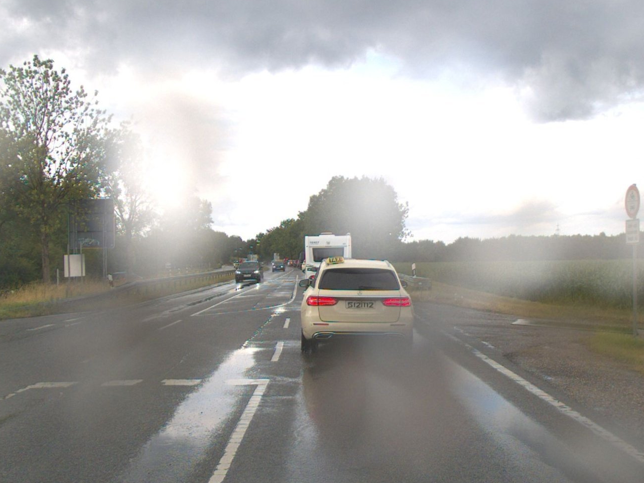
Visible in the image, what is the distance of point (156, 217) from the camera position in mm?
58961

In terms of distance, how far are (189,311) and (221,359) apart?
1295cm

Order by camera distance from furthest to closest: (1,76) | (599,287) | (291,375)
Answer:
(1,76) > (599,287) > (291,375)

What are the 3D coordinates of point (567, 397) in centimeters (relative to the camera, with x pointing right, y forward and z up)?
(273, 888, -165)

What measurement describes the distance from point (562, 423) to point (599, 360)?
228 inches

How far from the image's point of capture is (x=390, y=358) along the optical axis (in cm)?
1228

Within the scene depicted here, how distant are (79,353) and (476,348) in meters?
6.73

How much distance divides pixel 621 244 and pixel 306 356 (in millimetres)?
6474

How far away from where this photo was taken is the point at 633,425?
25.2 feet

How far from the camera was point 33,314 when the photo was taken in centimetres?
2559

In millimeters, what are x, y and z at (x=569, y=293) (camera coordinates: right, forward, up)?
(10753, 34767, -2159)

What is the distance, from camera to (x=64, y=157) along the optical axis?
46.1m

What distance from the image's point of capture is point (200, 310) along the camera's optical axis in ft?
80.3

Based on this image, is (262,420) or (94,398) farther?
(94,398)

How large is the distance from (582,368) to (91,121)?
1456 inches

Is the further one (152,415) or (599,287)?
(599,287)

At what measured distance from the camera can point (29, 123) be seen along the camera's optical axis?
141 ft

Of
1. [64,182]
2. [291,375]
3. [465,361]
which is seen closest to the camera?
[291,375]

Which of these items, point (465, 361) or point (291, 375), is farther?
point (465, 361)

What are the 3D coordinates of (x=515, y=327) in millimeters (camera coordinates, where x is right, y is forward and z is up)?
(4539, 18789, -1938)

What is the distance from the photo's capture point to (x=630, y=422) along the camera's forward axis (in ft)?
25.8

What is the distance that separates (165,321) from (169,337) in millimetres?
4726

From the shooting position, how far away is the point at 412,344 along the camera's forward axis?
12.3m
